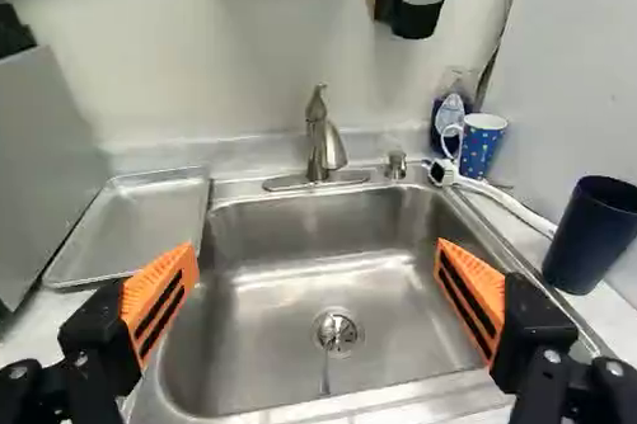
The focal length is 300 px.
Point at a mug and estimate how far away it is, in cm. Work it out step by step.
Location: (483, 128)
Edges: (459, 164), (481, 113)
Size in the image = sqrt((481 - 459)^2 + (164 - 113)^2) = 56 px
Actual size: about 12.5 cm
Depth = focal length * actual size / size in the image = 300 * 12.5 / 56 = 67.0 cm
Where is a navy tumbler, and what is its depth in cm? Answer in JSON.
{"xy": [608, 211], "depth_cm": 37.5}
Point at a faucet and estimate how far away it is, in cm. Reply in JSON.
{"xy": [328, 154], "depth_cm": 46.3}
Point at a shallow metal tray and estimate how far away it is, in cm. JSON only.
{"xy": [144, 213], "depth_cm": 63.0}
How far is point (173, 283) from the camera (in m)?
0.155
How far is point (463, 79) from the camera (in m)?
0.710
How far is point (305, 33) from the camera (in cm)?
65.4
